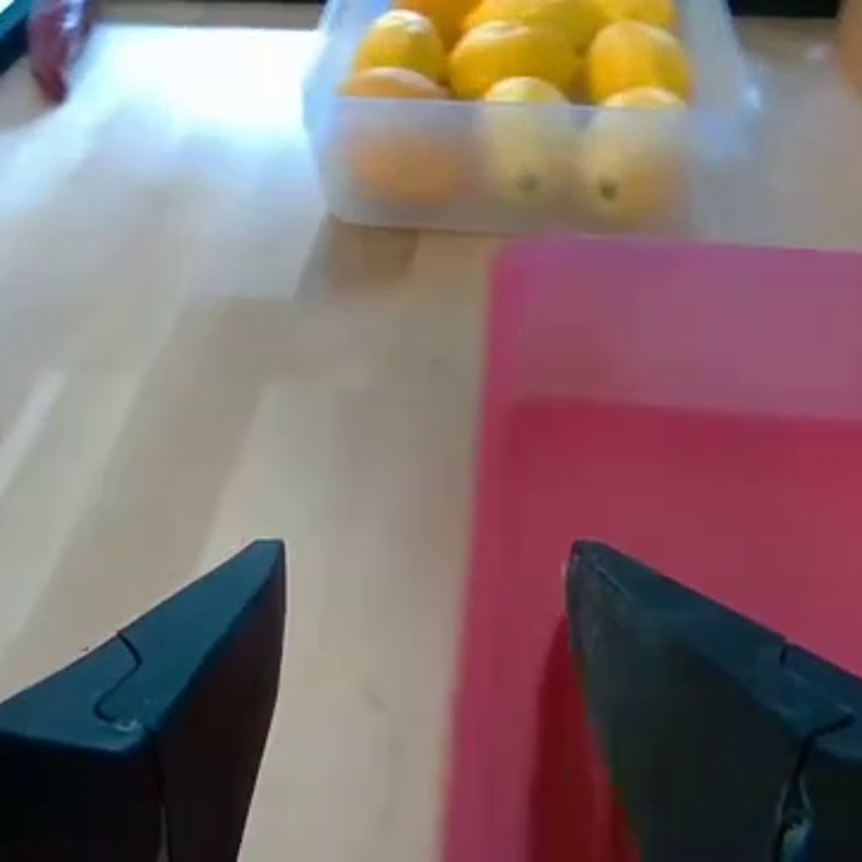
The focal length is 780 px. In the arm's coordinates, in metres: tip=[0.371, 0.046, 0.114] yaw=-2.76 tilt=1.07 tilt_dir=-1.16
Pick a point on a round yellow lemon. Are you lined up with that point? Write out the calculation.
Round yellow lemon: at (508, 49)
Spot straight below the gripper: (431, 824)
Offset right in the image ≈ 0.058 m
Offset up in the image ≈ 0.347 m
Image right, in the arm's axes = (cos(yaw), sin(yaw)) = (cos(-2.76), sin(-2.76)) = (-0.928, -0.372)
Image up, in the arm's axes = (-sin(yaw), cos(yaw)) = (0.372, -0.928)
Move = offset right · image right + offset up · image up = 0.058 · (-0.928, -0.372) + 0.347 · (0.372, -0.928) = (0.075, -0.344) m
New position = tip + move = (0.371, 0.046) + (0.075, -0.344) = (0.446, -0.298) m
Distance to move = √(0.075² + (-0.344)²) = 0.352 m
Lined up (within 0.02 m)? 0.352 ≥ 0.02, so no
